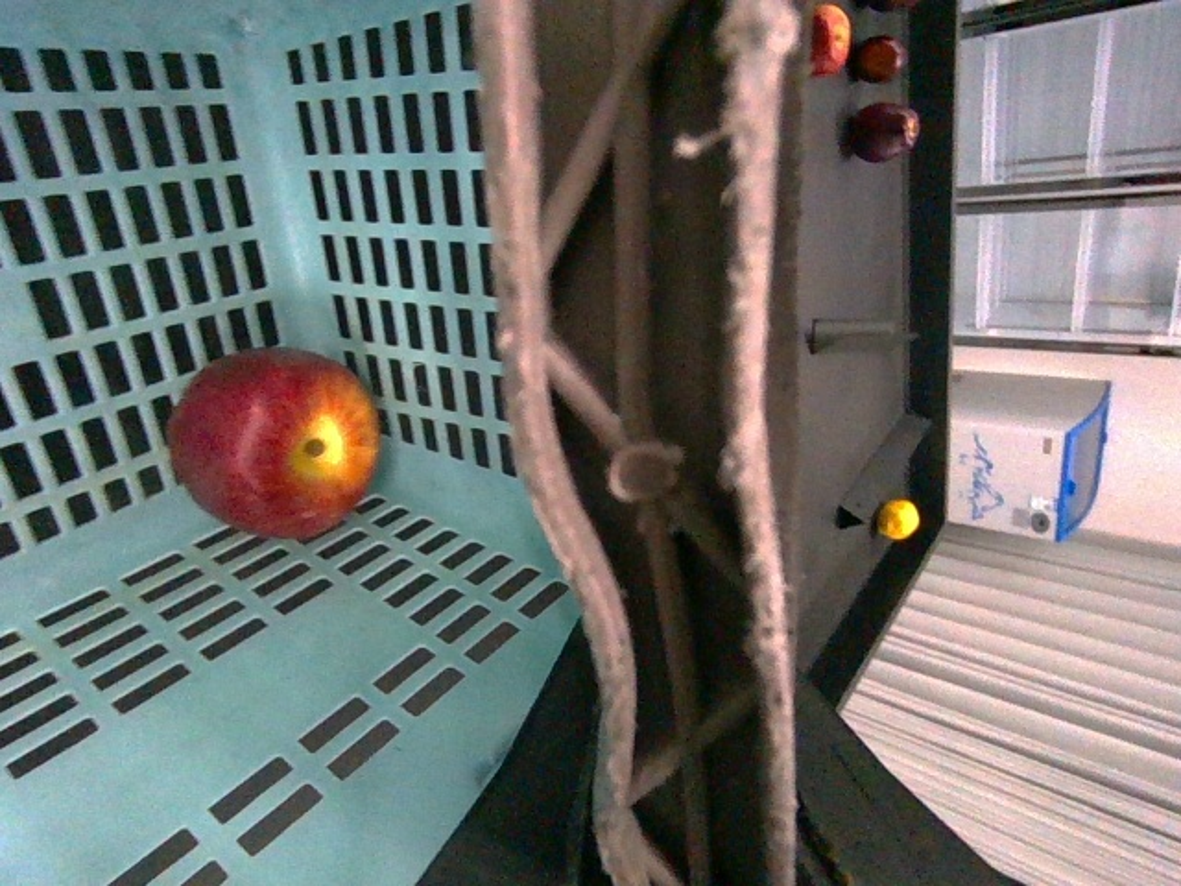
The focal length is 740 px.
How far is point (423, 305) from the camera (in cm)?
29.3
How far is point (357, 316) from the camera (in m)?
0.311
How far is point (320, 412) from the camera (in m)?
0.272
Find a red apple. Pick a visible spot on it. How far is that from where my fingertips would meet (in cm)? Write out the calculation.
Where the fingertips would meet: at (654, 607), depth ≈ 10.2 cm
Red apple: at (272, 429), depth ≈ 26.5 cm
Ahead = object depth - fingertip depth = 26.5 - 10.2 = 16.3 cm
Right of the fingertips ≈ -12.4 cm
Down from the fingertips ≈ -3.0 cm
Distance = √(ahead² + right² + down²) = √(16.3² + (-12.4)² + (-3.0)²) = 20.7 cm
